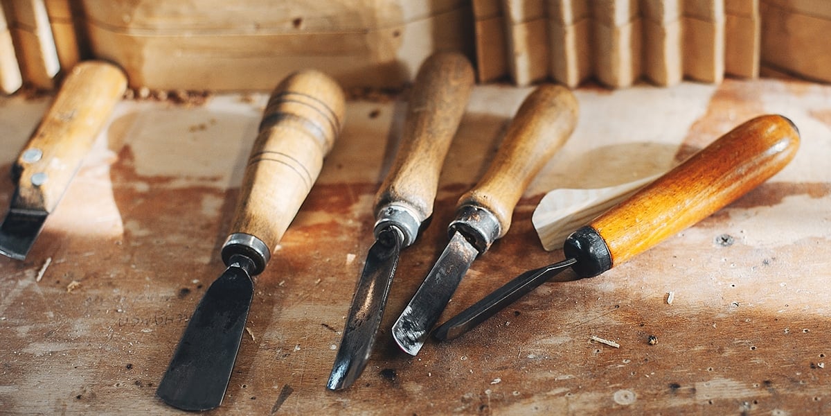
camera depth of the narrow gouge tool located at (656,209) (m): 0.584
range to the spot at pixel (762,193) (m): 0.627
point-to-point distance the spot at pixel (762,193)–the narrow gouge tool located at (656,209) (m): 0.078
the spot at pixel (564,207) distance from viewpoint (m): 0.620
